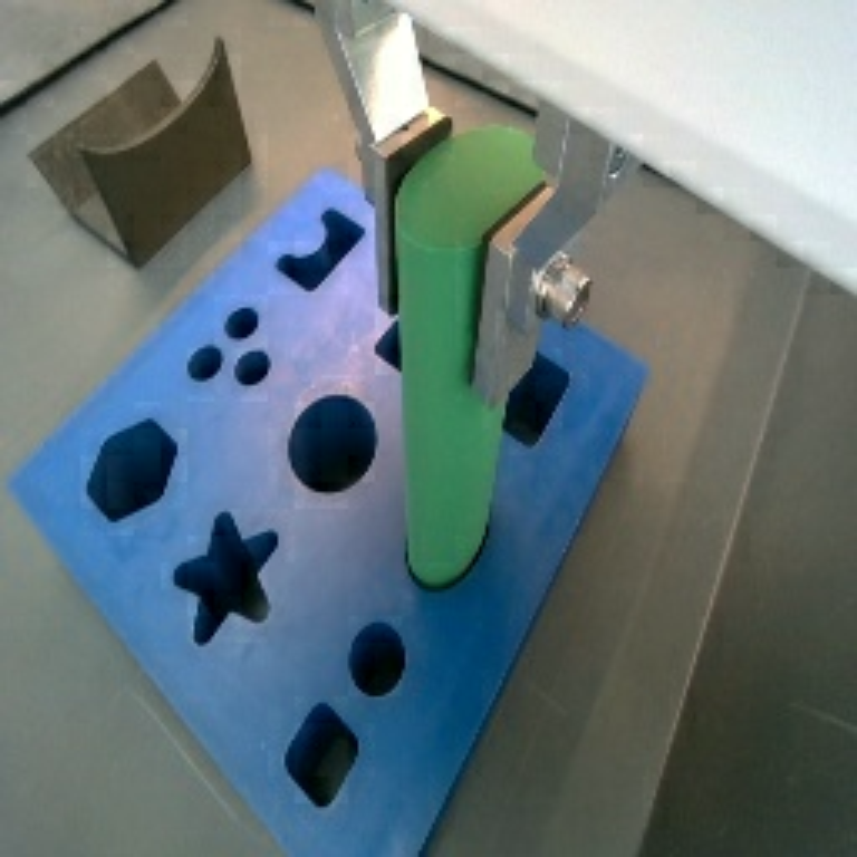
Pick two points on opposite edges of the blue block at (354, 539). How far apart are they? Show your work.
Real size ≈ 22.9 cm
Endpoints: (105, 386), (519, 640)
Apparent size = √((519 − 105)² + (640 − 386)²) = 486 px
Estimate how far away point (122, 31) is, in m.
0.537
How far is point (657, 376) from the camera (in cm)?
33.2
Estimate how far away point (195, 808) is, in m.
0.233
